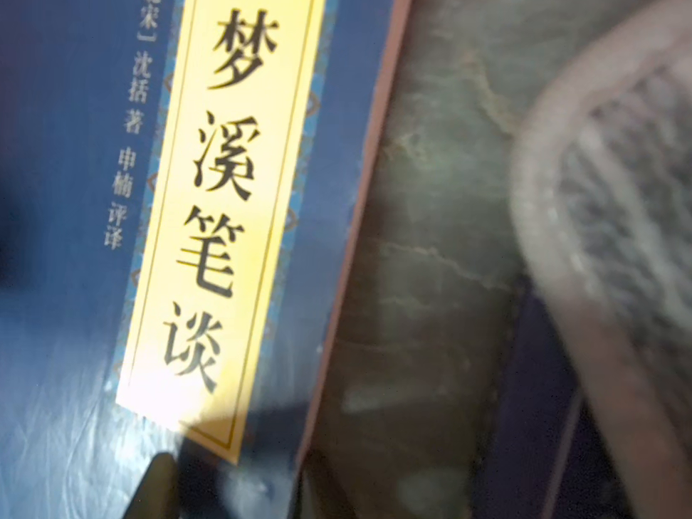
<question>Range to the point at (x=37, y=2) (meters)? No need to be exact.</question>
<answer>0.10</answer>
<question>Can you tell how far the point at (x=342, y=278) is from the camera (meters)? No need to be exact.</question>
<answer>0.09</answer>
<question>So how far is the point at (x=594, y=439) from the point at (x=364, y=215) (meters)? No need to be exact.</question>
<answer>0.05</answer>
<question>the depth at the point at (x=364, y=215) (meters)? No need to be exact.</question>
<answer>0.10</answer>
